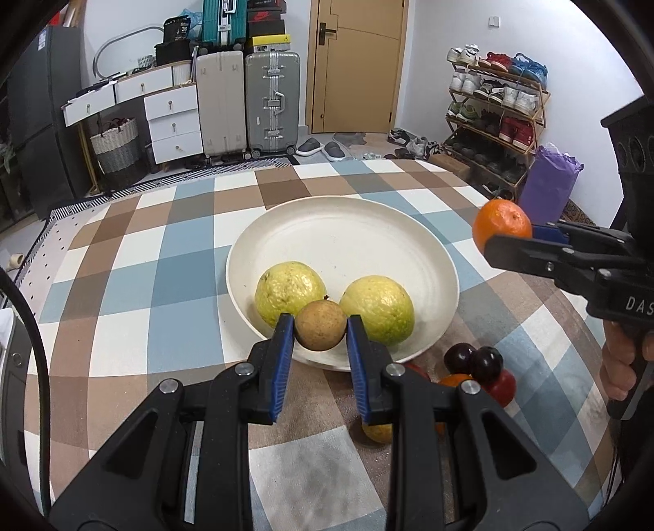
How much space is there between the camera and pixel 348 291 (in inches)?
7.17

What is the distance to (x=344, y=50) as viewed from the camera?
6.321ft

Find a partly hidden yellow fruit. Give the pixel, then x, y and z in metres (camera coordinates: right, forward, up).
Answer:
(376,433), at (0.035, 0.125, -0.109)

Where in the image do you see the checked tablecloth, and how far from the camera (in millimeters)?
(164, 286), 226 millimeters

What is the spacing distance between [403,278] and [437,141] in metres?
2.541

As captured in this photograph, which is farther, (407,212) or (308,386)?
(407,212)

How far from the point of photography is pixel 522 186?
1.214 meters

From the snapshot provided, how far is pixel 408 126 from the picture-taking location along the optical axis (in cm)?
256.0

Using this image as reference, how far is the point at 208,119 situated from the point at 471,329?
178.6cm

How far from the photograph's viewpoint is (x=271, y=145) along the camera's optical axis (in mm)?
1729

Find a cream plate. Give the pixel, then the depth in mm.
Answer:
[360, 241], 287 mm

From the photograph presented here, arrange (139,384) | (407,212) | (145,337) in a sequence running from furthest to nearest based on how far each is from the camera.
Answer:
(407,212) > (145,337) > (139,384)

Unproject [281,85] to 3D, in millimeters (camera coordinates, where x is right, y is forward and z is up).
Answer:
(-269, 1418, 1173)

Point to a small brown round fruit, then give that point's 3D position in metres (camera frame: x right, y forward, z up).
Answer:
(321, 330), at (0.000, 0.121, -0.036)

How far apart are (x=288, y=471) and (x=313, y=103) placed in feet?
9.238

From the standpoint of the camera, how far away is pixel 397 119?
270.1 cm

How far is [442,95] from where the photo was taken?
74.49 inches

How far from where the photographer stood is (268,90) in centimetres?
140.6

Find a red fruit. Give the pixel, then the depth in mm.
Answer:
(501, 386), 135 mm

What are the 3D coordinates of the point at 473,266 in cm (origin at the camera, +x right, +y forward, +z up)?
(19.5, 27.9, -1.2)

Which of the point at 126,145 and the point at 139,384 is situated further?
the point at 126,145

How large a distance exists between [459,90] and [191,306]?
207.5cm
